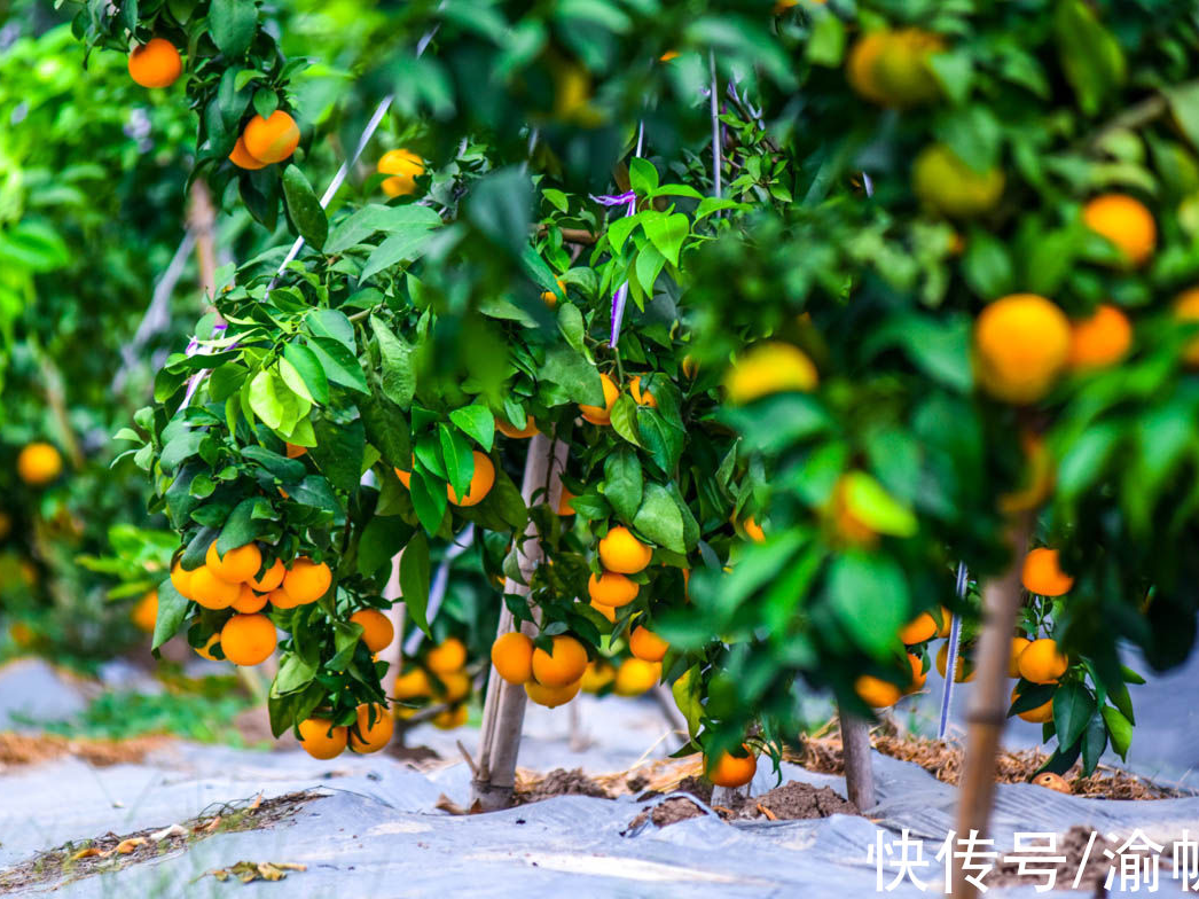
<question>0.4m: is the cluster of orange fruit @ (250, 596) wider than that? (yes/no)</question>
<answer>no</answer>
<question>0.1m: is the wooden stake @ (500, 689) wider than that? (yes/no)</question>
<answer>no</answer>
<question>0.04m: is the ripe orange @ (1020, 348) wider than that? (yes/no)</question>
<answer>yes</answer>
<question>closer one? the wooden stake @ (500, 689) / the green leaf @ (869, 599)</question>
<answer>the green leaf</answer>
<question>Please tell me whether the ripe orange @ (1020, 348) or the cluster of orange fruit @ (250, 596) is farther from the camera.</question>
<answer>the cluster of orange fruit</answer>
